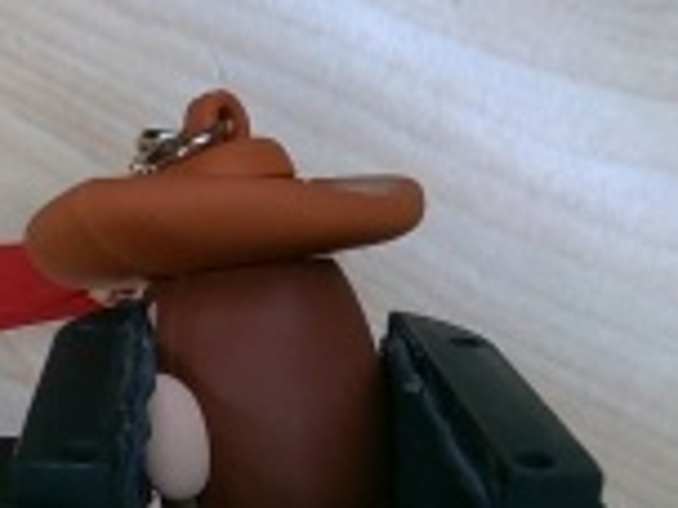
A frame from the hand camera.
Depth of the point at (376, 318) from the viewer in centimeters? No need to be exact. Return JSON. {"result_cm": 22}
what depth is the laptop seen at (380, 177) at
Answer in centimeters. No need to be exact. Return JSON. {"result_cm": null}
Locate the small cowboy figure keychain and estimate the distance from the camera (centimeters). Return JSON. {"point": [269, 425], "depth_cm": 9}
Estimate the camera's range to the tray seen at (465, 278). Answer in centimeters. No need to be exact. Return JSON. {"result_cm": null}
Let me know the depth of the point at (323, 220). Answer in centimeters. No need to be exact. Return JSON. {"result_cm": 9}
